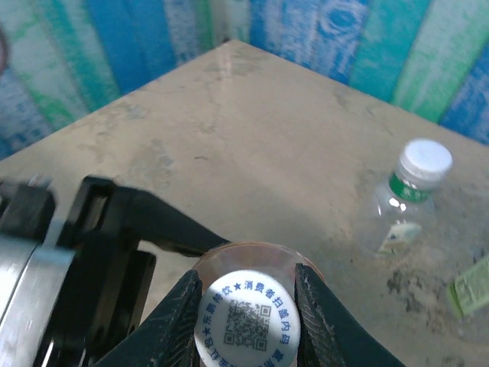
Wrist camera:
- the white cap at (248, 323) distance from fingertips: 0.02 metres
